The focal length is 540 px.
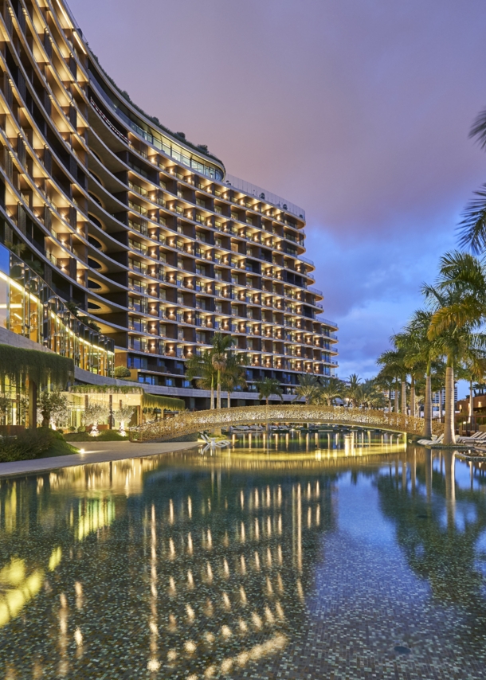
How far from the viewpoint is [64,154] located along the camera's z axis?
57.0 metres

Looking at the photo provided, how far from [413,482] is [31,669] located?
49.3 feet

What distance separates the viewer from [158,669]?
14.8 ft

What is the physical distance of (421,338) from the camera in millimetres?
39500

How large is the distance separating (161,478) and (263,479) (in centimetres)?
370

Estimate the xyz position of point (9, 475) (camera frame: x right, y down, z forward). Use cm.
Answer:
(-839, 489, 1953)

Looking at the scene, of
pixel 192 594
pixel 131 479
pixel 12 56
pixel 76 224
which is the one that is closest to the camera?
pixel 192 594

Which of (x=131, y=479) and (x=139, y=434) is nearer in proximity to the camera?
(x=131, y=479)

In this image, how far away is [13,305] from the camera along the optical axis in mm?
29422

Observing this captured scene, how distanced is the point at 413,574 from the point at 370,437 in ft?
166

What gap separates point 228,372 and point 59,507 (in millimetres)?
47294

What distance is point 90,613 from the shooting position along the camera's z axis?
19.2ft

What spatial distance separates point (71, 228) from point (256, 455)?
3648 cm

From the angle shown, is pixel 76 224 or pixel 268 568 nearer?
pixel 268 568

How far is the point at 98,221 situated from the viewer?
2970 inches

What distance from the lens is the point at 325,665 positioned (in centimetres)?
456

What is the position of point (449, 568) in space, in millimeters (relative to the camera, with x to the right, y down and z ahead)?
(2894, 3195, 7598)

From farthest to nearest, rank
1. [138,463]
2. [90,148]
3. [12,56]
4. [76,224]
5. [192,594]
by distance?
[90,148], [76,224], [12,56], [138,463], [192,594]

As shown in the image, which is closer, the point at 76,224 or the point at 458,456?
the point at 458,456

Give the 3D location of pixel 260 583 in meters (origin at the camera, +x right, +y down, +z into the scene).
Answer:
(0.22, 3.10, 6.92)

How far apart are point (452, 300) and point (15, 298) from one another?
77.7 feet

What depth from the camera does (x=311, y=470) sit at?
70.0ft

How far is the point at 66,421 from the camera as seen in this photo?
4616cm
